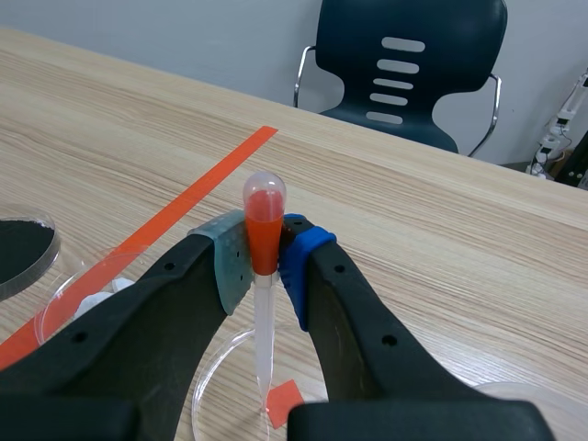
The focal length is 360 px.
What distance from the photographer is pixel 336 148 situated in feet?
1.321

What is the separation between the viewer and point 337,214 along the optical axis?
0.321 meters

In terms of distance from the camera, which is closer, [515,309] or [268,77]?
[515,309]

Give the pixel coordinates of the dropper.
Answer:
(264,318)

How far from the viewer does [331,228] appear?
12.11 inches

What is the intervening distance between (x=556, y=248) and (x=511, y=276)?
0.066 metres

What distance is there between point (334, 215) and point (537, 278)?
17.2 cm

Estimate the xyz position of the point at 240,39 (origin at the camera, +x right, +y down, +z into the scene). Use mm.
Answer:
(-168, -504, 1007)

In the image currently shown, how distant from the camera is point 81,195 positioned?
0.309 m

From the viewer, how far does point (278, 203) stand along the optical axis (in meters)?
0.106

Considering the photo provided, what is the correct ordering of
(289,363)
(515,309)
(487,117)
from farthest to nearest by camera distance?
(487,117) → (515,309) → (289,363)

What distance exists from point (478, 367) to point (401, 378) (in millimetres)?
207

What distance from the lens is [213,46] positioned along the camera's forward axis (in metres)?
1.013

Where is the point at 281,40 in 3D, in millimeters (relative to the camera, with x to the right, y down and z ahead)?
(-52, -506, 1017)

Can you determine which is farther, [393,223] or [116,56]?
[116,56]

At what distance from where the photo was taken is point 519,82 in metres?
1.272

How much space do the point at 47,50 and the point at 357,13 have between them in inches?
26.86

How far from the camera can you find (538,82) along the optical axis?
1.275 meters
